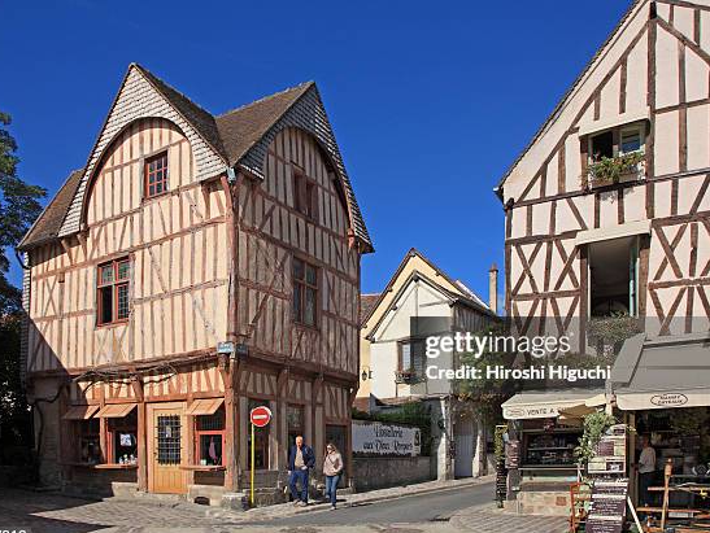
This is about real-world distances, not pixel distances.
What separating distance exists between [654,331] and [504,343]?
11.8 ft

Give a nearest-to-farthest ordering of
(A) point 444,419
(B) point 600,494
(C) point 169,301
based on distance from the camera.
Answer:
(B) point 600,494 < (C) point 169,301 < (A) point 444,419

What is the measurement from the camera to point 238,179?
57.7ft

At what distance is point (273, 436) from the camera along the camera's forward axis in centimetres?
1817

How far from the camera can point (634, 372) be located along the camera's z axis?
513 inches

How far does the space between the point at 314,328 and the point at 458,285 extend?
45.2 feet

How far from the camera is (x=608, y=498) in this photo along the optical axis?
459 inches

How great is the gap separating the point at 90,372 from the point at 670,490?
1323 centimetres

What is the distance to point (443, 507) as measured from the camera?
17085 millimetres

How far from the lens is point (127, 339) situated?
62.9 feet

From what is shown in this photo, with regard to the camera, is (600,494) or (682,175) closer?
(600,494)

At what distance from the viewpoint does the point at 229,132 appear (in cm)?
1960

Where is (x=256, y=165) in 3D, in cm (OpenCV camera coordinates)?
(-212, -218, 1822)

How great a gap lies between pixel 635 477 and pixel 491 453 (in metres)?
17.0

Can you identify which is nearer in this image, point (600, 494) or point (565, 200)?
point (600, 494)

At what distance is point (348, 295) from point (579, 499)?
430 inches

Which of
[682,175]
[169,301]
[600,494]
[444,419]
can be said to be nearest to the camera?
[600,494]

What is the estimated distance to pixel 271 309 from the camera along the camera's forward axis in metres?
18.5

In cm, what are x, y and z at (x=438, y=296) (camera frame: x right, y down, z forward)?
(292, 105, 2995)

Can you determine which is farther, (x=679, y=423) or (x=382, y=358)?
(x=382, y=358)

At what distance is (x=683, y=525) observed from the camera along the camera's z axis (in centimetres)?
1150

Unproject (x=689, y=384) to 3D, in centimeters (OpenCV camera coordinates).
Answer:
(460, 162, 1179)

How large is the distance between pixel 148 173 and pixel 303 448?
7.26m
